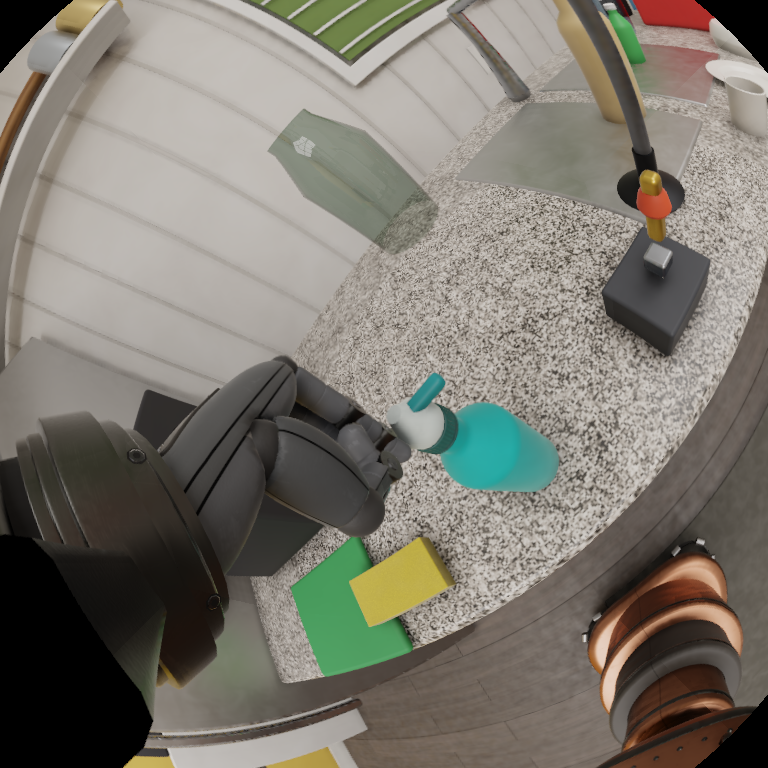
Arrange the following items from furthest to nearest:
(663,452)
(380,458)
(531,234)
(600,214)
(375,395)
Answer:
1. (375,395)
2. (531,234)
3. (600,214)
4. (663,452)
5. (380,458)

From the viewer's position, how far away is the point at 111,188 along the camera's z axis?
53.5cm

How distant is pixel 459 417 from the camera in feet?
0.64

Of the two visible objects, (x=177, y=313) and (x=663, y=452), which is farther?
(x=177, y=313)

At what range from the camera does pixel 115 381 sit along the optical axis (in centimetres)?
82.8

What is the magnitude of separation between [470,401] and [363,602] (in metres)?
0.33

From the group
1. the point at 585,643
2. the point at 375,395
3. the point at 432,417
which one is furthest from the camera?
the point at 585,643

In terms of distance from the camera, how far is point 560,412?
0.31 metres

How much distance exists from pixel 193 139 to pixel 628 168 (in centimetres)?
115.6

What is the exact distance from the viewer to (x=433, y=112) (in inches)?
32.23

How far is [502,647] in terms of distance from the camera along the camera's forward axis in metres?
0.86

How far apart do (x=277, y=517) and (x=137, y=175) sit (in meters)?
1.12

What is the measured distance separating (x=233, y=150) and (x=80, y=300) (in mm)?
799

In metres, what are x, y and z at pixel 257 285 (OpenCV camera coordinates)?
(-0.478, -0.372, 1.015)

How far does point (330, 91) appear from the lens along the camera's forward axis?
25.86 inches

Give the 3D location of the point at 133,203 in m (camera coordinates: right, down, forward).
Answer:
(-0.844, -0.608, 0.614)

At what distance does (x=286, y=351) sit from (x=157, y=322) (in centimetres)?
57.2

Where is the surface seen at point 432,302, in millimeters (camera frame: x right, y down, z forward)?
(88, -148, 523)

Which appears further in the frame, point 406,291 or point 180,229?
point 180,229

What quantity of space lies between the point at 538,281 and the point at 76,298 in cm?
143.5

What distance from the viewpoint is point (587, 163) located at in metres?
0.34

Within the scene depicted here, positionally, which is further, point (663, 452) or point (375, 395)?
point (375, 395)

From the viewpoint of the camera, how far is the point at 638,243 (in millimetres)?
227
